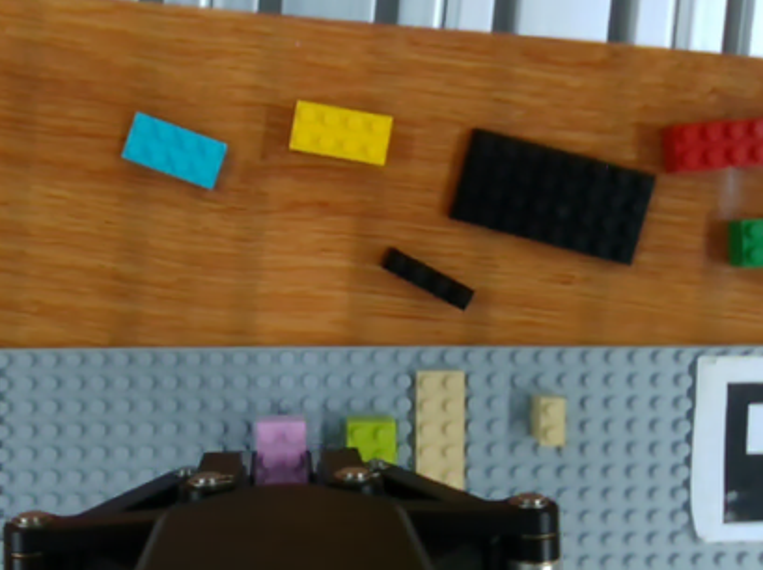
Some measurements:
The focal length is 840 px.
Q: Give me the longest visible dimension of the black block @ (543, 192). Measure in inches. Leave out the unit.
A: 2.5
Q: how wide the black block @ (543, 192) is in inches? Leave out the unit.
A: 1.2
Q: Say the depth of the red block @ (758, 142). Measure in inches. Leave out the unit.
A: 11.0
